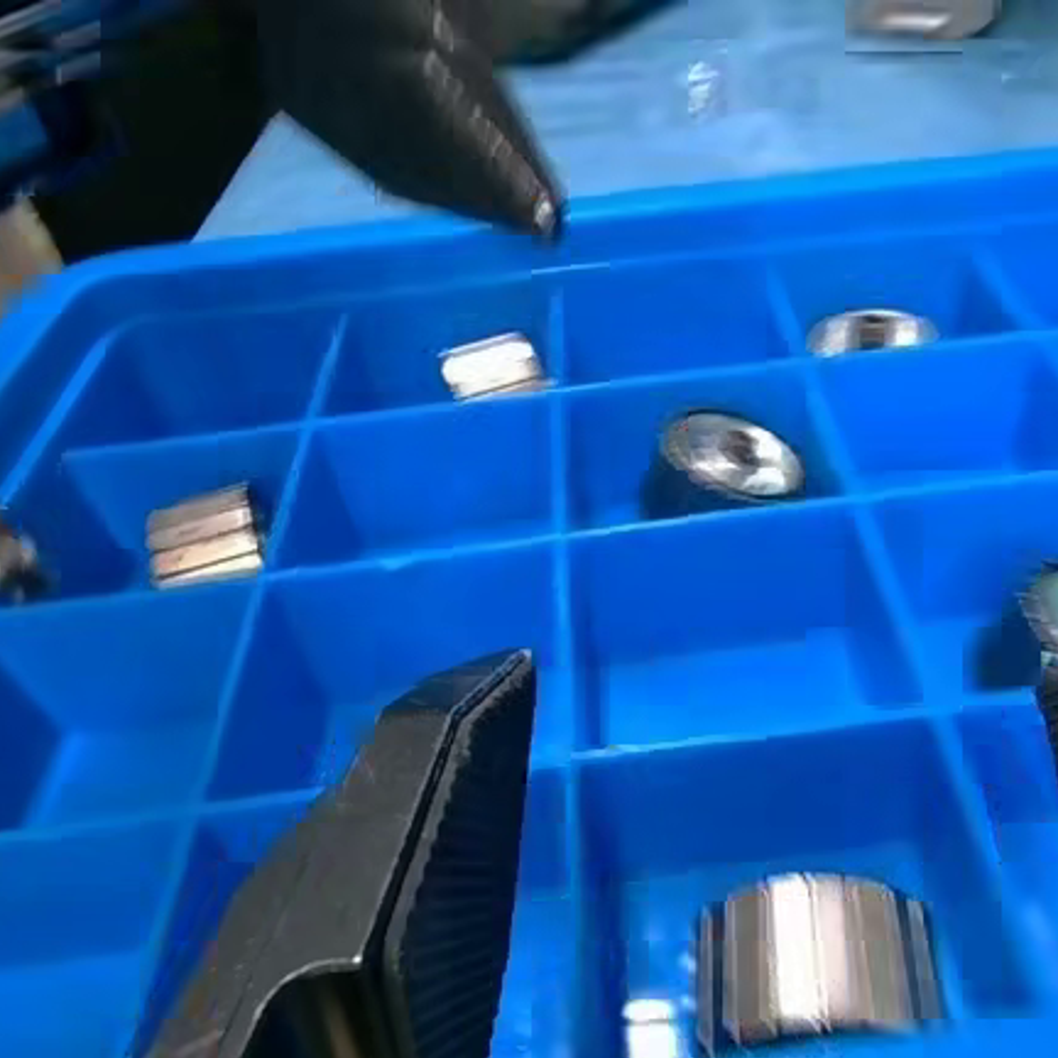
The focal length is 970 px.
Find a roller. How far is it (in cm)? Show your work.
Position in the image: (819, 958)
Edges: (696, 972), (931, 941)
Size in pixels = sqrt((931 - 696)^2 + (972 - 941)^2) = 237 px
Real size: about 3.1 cm
Distance from the camera = focal length * real size / size in pixels = 970 * 3.1 / 237 = 12.7 cm
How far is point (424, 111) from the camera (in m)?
0.106
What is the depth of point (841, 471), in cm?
18.4
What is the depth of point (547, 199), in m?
0.104
